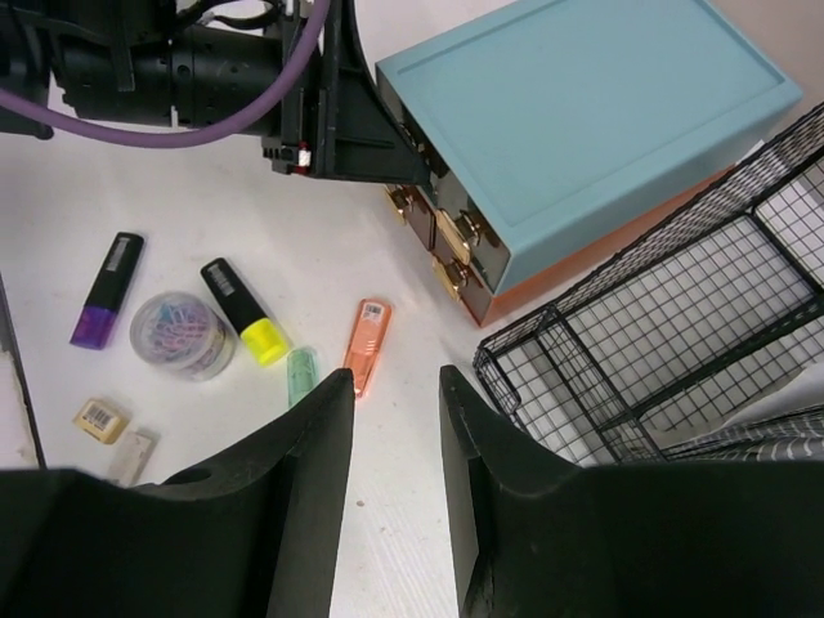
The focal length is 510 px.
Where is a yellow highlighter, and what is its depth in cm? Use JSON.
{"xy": [245, 313], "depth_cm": 41.2}
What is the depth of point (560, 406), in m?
0.403
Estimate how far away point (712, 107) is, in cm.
32.4
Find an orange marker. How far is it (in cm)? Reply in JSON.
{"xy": [366, 341], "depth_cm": 40.8}
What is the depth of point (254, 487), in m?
0.065
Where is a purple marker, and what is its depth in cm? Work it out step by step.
Pixel: (106, 272)
Edges: (85, 348), (132, 233)
Size in pixels = √((132 − 85)² + (348 − 233)²) = 124 px
Physical size ≈ 10.5 cm
Depth = focal length × physical size ÷ size in pixels = 510 × 10.5 ÷ 124 = 43.2 cm
